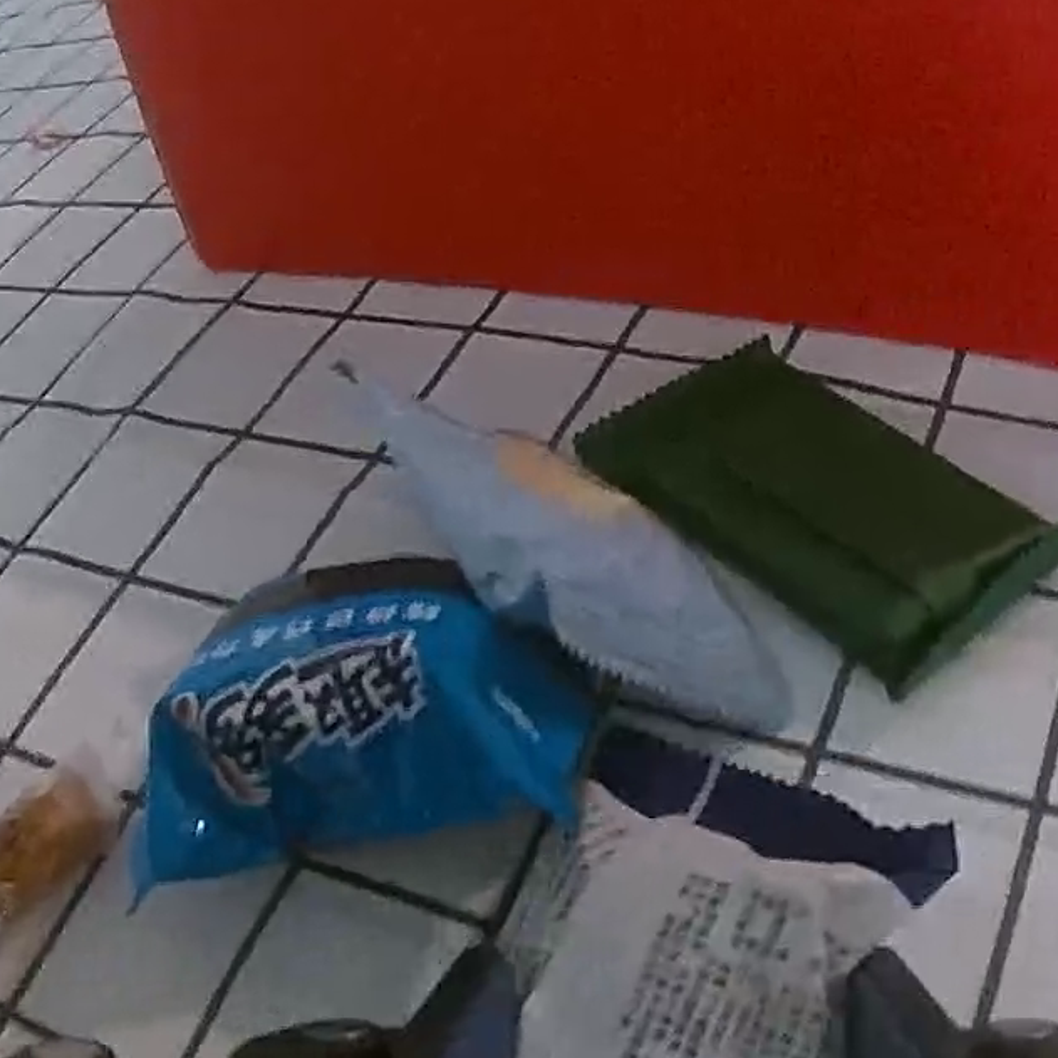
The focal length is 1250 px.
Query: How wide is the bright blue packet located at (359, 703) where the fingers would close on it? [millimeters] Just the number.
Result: 43
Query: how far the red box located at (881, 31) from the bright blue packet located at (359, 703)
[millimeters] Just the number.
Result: 153
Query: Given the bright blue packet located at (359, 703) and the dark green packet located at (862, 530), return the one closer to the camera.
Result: bright blue packet
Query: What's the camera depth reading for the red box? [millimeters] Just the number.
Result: 208
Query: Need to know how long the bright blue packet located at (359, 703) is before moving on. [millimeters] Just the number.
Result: 67
